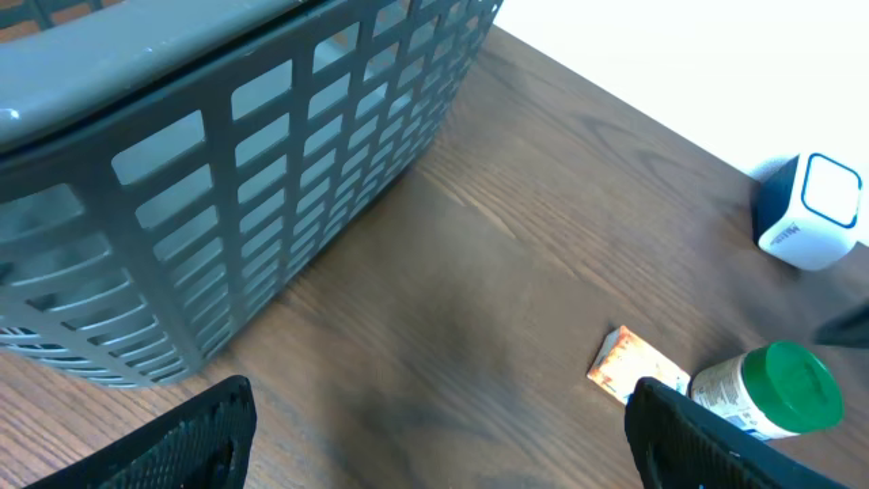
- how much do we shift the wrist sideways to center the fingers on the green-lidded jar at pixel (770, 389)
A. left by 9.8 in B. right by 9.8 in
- B.
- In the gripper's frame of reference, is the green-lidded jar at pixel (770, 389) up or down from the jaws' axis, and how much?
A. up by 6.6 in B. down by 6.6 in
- B.
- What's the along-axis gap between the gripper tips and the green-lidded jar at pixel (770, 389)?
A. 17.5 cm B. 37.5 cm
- A.
